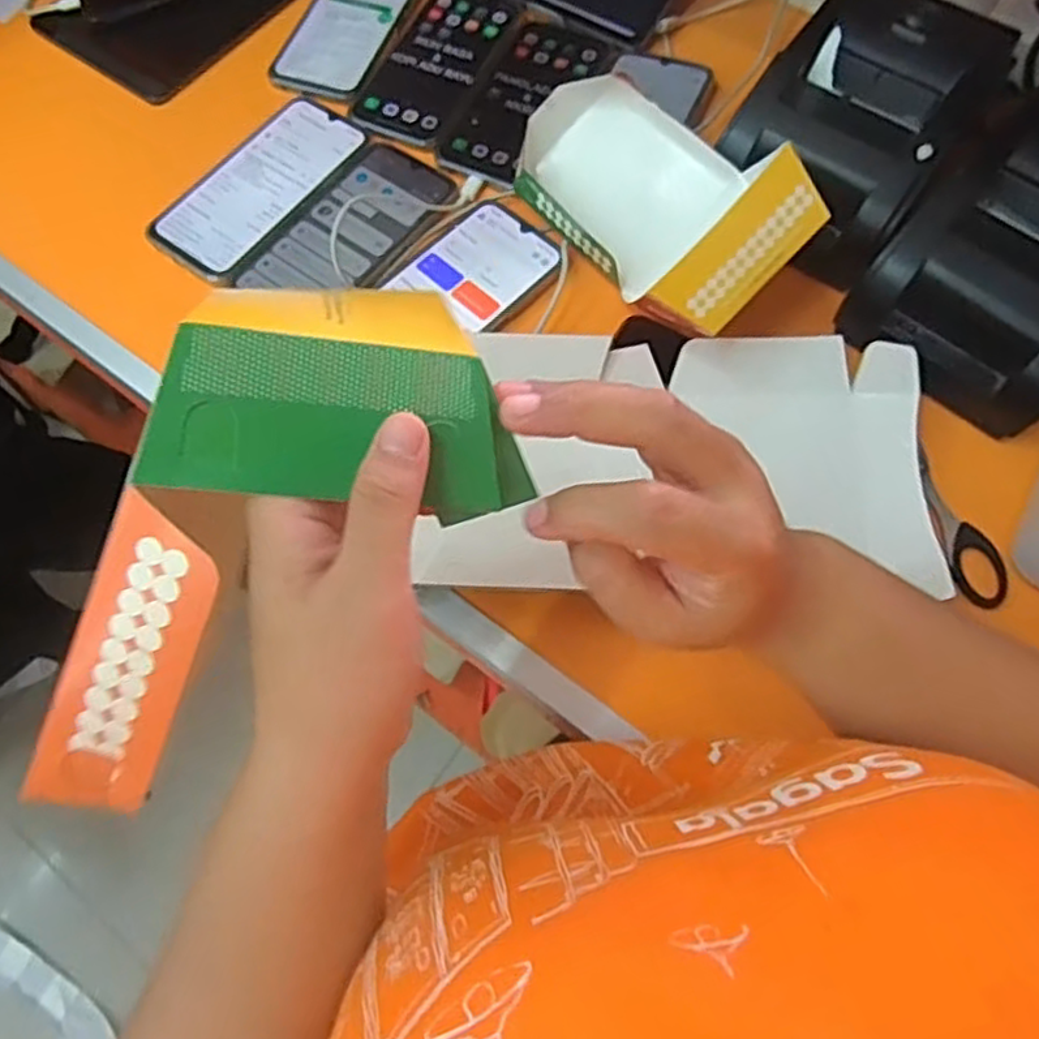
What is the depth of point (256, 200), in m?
0.621
